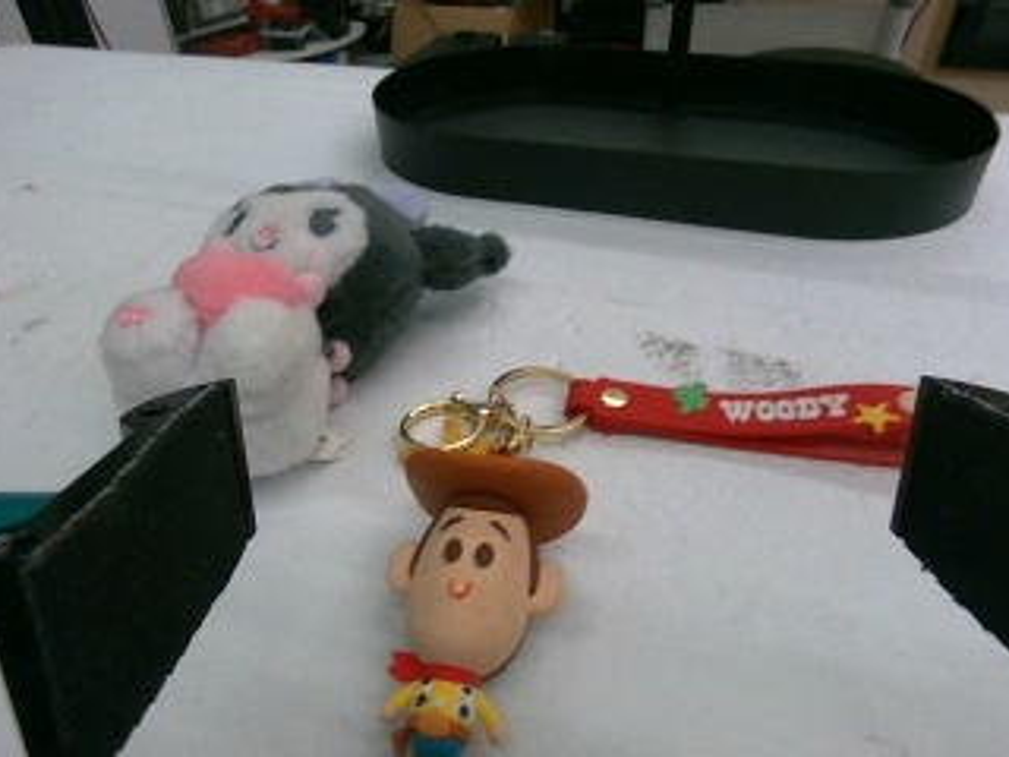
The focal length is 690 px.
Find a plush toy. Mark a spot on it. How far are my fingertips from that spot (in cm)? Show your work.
Where the fingertips would meet: at (553, 417), depth ≈ 11.2 cm
Plush toy: at (282, 307), depth ≈ 15.9 cm
Forward = object depth - fingertip depth = 15.9 - 11.2 = 4.7 cm
Right of the fingertips ≈ -5.9 cm
Down from the fingertips ≈ -2.3 cm
Total distance = sqrt(forward^2 + right^2 + down^2) = sqrt(4.7^2 + (-5.9)^2 + (-2.3)^2) = 7.9 cm
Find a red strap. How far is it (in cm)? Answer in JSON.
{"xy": [843, 421], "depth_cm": 17.8}
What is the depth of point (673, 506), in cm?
17.3
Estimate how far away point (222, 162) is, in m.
0.362
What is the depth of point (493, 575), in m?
0.131
